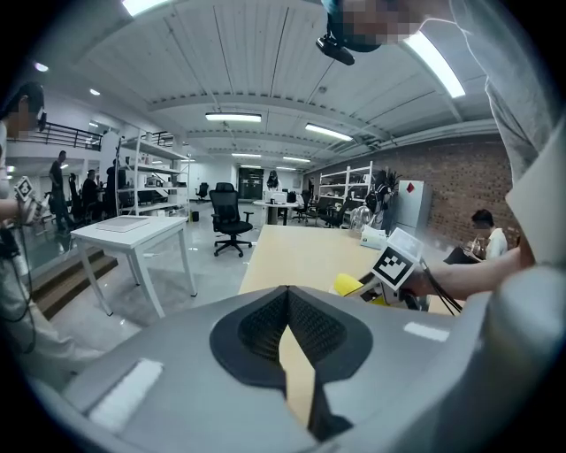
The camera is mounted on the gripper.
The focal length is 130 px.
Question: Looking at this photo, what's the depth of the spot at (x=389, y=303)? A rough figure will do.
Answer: 18 centimetres.

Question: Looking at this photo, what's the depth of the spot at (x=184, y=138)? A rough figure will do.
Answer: 322 centimetres.

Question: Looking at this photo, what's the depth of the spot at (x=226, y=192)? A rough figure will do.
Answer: 218 centimetres.

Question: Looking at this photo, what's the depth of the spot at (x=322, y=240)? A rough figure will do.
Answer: 75 centimetres.

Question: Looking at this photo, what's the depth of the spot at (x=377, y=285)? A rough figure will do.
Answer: 21 centimetres.

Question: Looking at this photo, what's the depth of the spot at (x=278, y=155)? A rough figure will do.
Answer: 503 centimetres.

